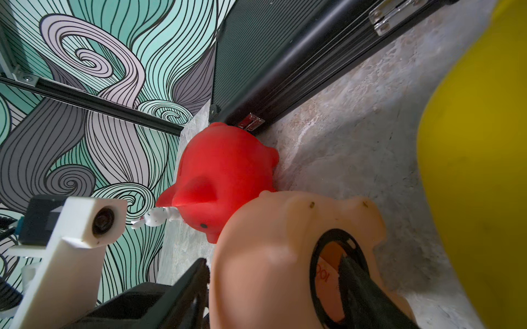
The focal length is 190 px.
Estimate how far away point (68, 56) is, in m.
0.431
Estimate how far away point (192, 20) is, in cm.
36.4
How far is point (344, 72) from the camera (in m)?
0.179
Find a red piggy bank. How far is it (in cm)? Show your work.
Position in the image: (222, 170)
Edges: (191, 226), (253, 136)
Apparent size = sqrt((253 - 191)**2 + (226 - 136)**2) = 109 px
Physical size ~ 10.6 cm
Depth = focal length * physical size / apparent size = 190 * 10.6 / 109 = 18.5 cm
